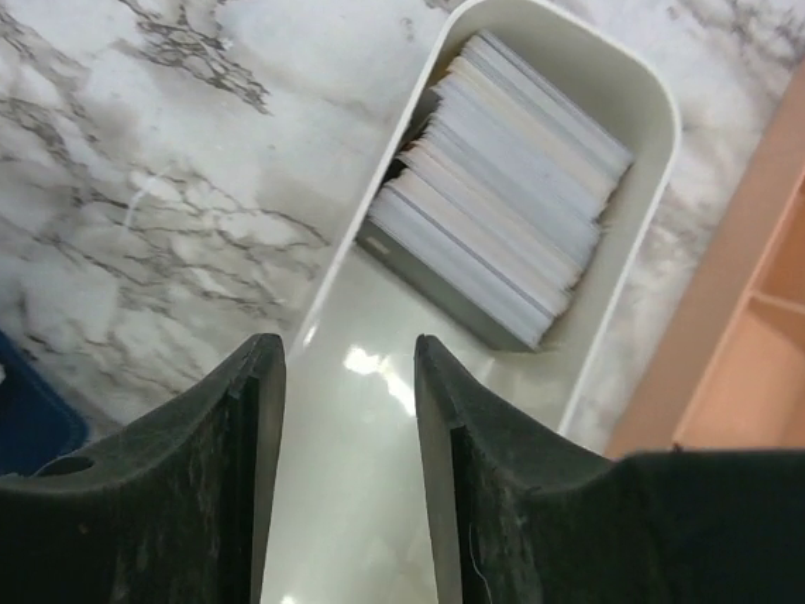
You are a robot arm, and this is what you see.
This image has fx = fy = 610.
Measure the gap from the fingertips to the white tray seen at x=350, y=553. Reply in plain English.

The distance separating the white tray seen at x=350, y=553 from the fingertips is 165 mm.

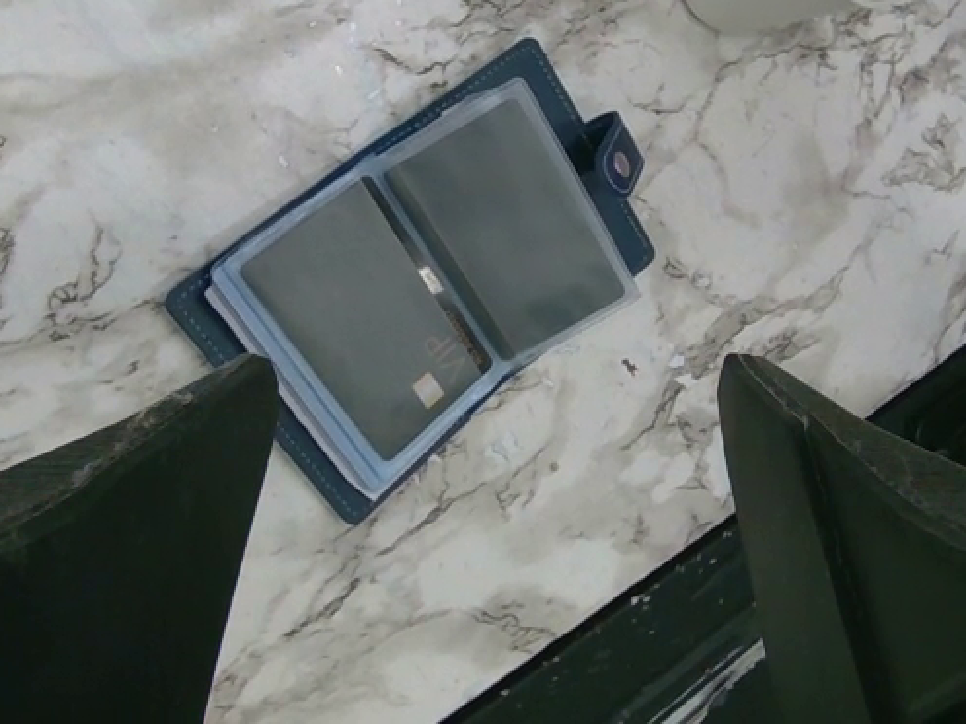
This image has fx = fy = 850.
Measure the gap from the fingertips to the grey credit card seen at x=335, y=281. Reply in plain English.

The distance separating the grey credit card seen at x=335, y=281 from the fingertips is 143 mm.

